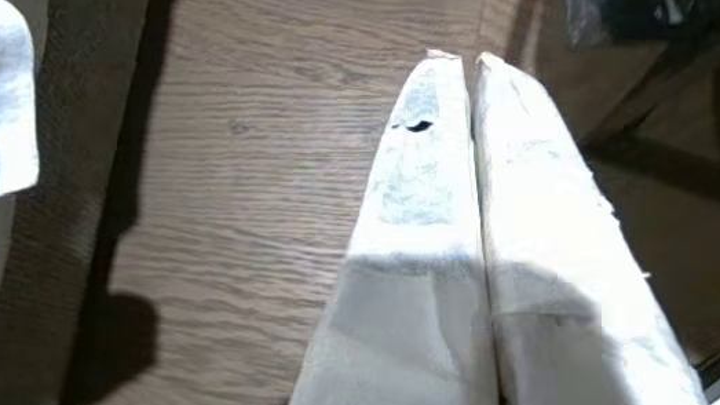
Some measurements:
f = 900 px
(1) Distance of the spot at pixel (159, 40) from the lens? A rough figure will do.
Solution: 0.78 m
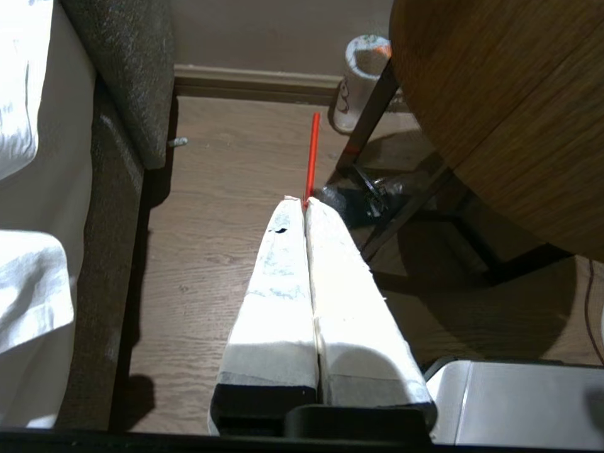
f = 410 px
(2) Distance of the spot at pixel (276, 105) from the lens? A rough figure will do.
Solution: 0.91 m
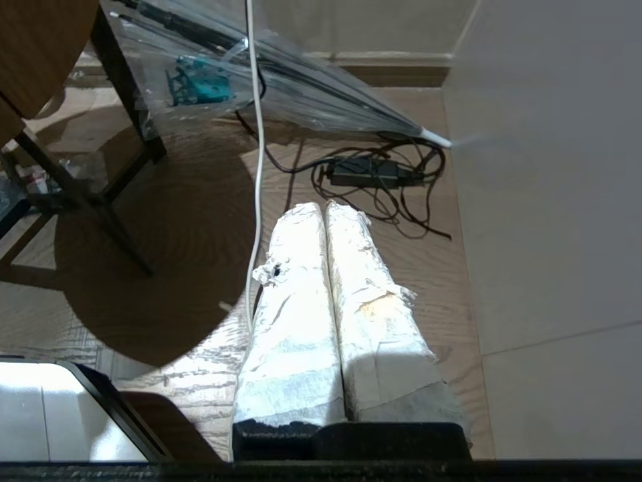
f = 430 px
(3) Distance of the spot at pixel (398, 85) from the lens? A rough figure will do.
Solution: 0.86 m
